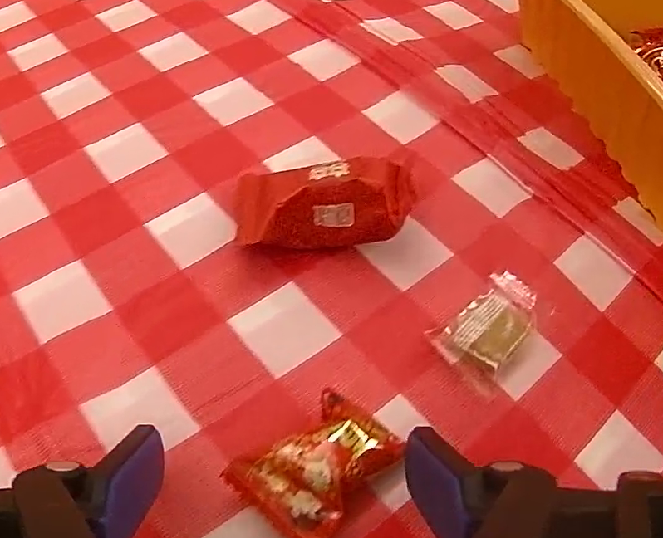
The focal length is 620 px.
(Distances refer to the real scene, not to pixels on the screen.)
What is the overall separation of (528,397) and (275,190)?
4.40 inches

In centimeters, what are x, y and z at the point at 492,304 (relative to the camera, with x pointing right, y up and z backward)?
(5.4, -1.2, -20.4)

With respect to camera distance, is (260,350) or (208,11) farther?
(208,11)

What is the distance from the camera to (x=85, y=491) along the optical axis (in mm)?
103

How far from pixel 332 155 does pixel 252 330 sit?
92 millimetres

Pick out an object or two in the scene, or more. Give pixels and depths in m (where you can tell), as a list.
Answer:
- tray (576, 10): 0.240 m
- clear-wrapped candy (483, 331)
- larger red packet (326, 201): 0.209 m

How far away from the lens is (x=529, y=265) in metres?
0.23

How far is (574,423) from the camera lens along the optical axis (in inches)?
7.55

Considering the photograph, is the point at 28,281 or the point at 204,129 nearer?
the point at 28,281

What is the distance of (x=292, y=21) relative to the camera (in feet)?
1.06

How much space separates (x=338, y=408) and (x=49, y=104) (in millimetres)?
204

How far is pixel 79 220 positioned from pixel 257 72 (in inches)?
4.67

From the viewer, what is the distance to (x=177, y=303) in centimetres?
20.6

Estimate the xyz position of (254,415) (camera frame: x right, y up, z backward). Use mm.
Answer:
(-23, -44, -184)

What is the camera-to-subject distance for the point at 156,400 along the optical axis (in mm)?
183

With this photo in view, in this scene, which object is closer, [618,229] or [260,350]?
[260,350]

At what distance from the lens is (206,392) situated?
0.19m

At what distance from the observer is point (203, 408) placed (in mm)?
183
